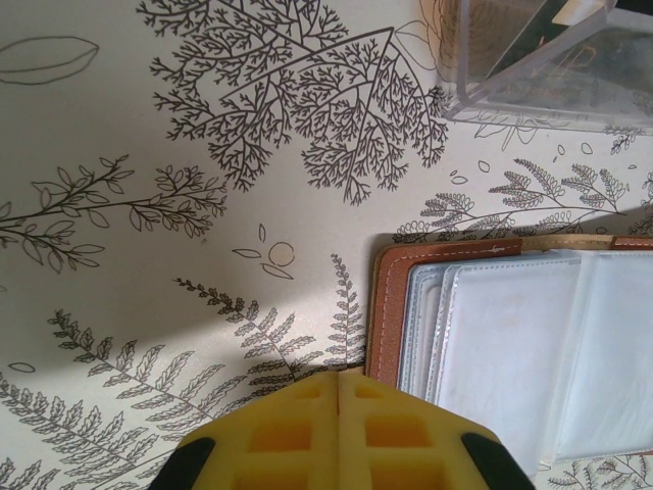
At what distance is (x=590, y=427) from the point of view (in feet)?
0.560

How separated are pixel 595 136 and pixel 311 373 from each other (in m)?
0.133

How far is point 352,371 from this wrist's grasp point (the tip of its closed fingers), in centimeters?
3.7

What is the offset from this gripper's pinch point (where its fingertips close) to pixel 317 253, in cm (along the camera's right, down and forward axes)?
(-0.5, -3.2, 2.2)

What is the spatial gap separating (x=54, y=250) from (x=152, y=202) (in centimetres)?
2.4

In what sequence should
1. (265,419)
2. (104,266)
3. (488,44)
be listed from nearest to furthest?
(265,419)
(104,266)
(488,44)

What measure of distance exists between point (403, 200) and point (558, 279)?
6.5cm

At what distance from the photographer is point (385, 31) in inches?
4.15

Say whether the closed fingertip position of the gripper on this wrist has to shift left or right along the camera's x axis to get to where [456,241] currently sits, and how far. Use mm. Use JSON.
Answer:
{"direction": "right", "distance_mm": 40}

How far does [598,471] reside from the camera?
0.215m

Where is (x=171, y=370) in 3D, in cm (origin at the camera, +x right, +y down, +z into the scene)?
(-4.4, 3.4, 10.9)

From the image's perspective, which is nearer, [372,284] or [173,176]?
[173,176]

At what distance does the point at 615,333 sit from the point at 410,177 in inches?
4.53

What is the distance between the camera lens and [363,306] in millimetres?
127

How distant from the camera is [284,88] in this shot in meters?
0.100

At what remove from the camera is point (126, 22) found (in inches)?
3.31

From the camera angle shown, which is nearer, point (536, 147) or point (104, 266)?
point (104, 266)

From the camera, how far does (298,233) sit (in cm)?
11.2

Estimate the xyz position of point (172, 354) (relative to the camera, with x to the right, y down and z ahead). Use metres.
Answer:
(-0.043, 0.030, 0.108)

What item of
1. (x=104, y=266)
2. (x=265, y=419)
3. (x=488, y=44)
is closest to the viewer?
(x=265, y=419)

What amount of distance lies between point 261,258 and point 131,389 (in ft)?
0.162

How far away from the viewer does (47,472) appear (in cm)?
10.4

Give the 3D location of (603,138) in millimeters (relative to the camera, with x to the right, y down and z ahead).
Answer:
(102, -40, 147)

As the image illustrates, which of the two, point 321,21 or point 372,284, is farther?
point 372,284

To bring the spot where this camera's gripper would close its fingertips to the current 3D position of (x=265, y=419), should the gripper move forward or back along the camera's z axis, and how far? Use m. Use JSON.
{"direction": "back", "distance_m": 0.023}

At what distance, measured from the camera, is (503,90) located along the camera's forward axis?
12.4cm

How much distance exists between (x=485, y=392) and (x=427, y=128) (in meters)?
0.095
